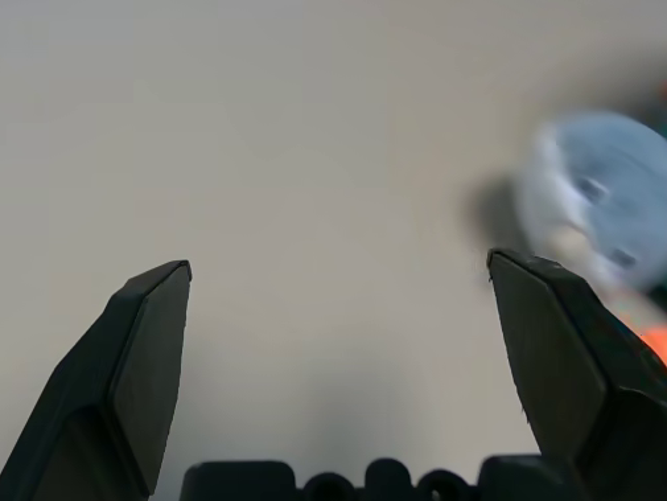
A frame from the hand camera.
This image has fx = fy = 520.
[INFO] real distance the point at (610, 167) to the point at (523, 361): 17.4 cm
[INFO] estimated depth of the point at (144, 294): 10.1 cm
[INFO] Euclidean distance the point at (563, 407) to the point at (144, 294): 8.0 cm
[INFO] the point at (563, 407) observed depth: 9.1 cm
